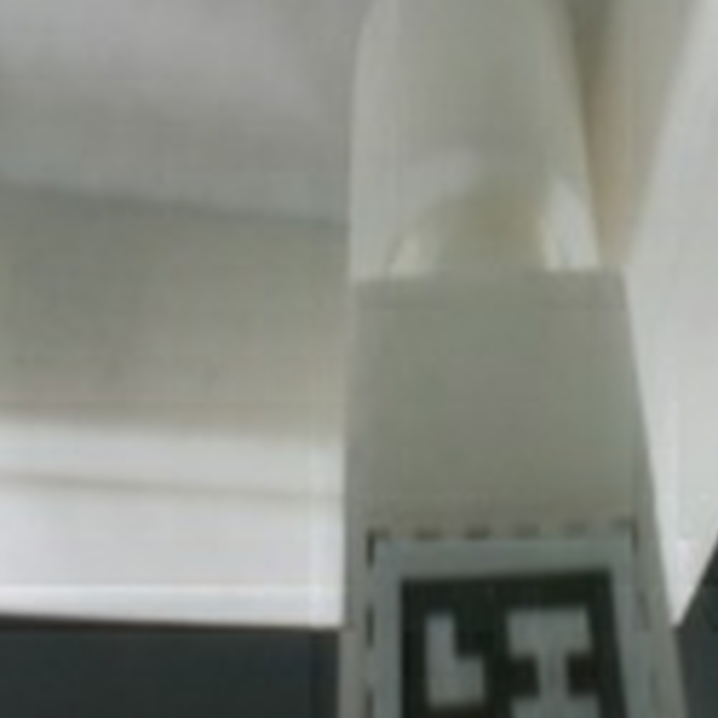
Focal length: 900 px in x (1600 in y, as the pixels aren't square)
the spot at (537,112)/the panel seen at (66,290) farther from lens - The panel seen at (66,290).
range to the spot at (318,646) - 21.7 cm.
the spot at (686,473) depth value - 13.5 cm.
